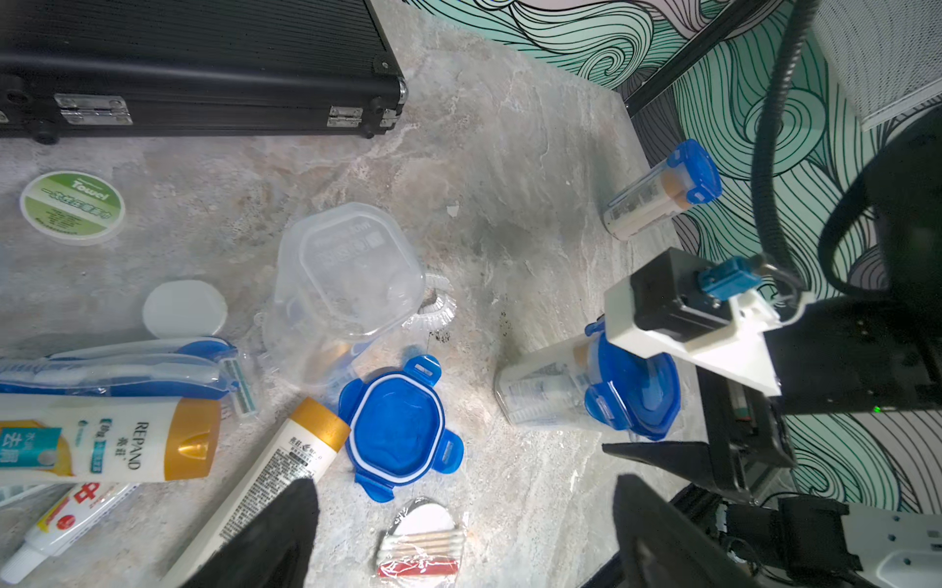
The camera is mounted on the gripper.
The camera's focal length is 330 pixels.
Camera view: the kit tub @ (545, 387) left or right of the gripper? Right
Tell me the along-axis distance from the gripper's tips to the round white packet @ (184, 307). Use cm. Around 14.4 cm
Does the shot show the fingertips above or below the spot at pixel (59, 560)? Above
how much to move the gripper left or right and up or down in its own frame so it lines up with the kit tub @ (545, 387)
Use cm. 7.1 cm right, then 10.7 cm down
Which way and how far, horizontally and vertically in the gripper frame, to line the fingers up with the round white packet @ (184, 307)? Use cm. 19.7 cm left, then 2.2 cm down
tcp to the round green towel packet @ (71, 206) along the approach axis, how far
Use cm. Around 16.0 cm
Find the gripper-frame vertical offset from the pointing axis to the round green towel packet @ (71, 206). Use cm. 4.2 cm up
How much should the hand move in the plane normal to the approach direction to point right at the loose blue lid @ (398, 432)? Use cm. 5.7 cm left, then 13.6 cm down
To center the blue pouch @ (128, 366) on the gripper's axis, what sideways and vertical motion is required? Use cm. 19.5 cm left, then 3.0 cm down
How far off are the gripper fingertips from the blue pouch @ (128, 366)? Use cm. Around 21.7 cm
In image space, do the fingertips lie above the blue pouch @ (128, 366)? No
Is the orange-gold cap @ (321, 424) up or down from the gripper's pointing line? Down
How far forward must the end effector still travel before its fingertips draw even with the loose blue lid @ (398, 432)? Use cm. Around 14.3 cm
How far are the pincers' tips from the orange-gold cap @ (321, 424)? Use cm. Around 18.3 cm
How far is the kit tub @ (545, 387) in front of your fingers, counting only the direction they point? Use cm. Around 16.3 cm
